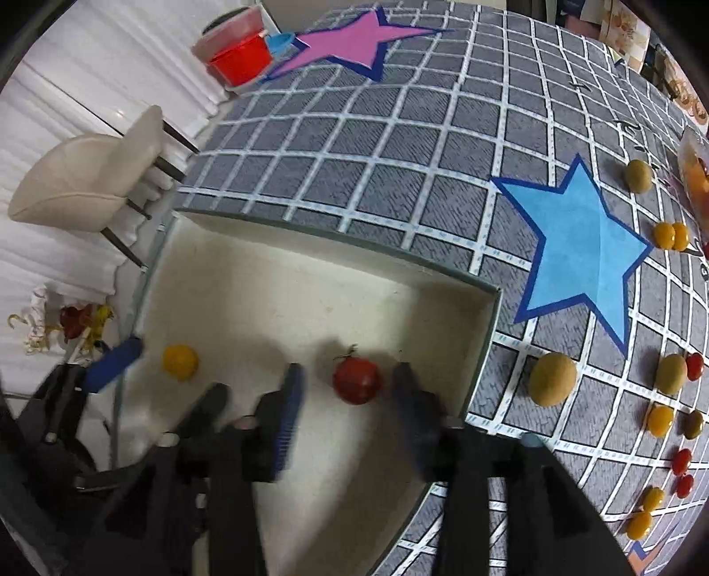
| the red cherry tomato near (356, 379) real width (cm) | 2 |
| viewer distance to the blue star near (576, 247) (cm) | 11 |
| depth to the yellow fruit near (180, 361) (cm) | 15 |
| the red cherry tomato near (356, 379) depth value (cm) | 12 |
